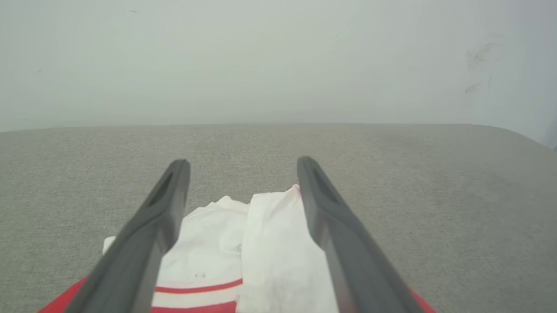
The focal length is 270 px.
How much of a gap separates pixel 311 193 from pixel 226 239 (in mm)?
169

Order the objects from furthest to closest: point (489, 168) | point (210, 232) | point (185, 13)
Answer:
point (185, 13) > point (489, 168) > point (210, 232)

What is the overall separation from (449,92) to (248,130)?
24.55 inches

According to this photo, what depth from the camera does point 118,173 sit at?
1.061ft

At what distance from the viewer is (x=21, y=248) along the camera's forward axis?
225mm

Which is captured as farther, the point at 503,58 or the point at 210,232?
the point at 503,58

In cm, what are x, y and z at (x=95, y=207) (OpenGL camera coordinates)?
(-19.5, -5.4, -27.3)

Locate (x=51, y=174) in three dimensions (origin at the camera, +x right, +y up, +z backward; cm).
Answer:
(-28.1, -2.3, -31.0)

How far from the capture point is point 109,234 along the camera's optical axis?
0.249 metres

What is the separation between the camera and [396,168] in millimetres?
399

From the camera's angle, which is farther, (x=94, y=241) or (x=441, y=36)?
(x=441, y=36)

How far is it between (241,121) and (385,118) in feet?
1.299

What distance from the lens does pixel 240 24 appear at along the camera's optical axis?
0.555 metres

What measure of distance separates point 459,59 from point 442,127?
0.285 m

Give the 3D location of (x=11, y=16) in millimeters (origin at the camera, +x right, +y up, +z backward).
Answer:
(-507, 267, -446)

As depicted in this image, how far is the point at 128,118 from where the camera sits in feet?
1.980

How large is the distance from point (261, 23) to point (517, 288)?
0.568 meters

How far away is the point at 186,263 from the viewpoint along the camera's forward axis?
0.214 metres

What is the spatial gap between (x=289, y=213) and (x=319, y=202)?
181 mm

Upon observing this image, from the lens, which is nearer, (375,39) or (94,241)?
(94,241)

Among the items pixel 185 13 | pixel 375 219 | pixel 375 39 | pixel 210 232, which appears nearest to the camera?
pixel 210 232

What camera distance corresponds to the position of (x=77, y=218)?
0.849 feet

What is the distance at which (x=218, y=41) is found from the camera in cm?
56.2
